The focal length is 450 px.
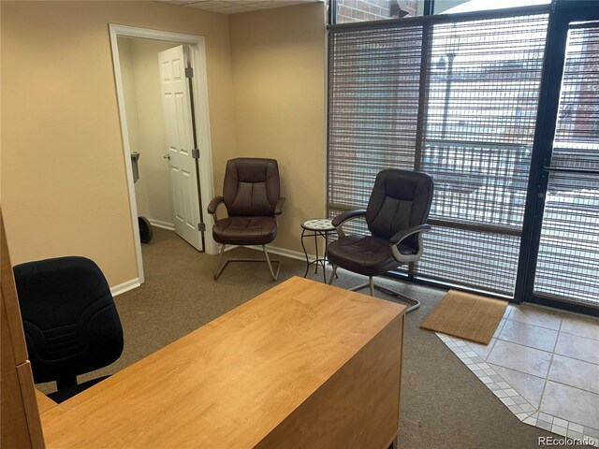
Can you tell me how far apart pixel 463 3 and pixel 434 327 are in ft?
7.85

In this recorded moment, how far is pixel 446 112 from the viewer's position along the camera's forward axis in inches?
139

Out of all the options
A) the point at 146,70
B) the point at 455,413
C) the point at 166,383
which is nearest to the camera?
the point at 166,383

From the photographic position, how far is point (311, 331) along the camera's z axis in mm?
1718

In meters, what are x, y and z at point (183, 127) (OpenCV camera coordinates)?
(-1.20, -1.00, 4.66)

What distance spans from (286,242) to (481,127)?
7.34 ft

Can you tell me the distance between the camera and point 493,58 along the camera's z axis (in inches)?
129

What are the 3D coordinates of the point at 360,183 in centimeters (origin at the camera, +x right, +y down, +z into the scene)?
(56, -37, 411)

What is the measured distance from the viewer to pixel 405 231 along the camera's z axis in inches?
129

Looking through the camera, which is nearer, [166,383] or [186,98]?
[166,383]

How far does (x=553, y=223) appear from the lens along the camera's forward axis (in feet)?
10.9

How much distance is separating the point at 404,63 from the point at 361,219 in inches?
55.0

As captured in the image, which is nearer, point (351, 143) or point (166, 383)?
point (166, 383)

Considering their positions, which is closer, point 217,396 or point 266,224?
point 217,396

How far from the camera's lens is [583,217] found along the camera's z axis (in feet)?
10.5

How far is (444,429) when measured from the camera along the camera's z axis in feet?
7.33

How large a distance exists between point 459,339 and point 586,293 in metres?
1.08

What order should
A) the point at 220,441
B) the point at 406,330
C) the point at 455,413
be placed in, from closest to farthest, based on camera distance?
the point at 220,441
the point at 455,413
the point at 406,330

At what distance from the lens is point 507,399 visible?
2451mm

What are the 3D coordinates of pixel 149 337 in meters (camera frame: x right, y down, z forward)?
(-1.05, 0.79, 3.15)

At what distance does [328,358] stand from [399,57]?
2888mm

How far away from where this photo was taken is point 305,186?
445cm

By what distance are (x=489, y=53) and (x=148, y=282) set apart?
11.1 feet
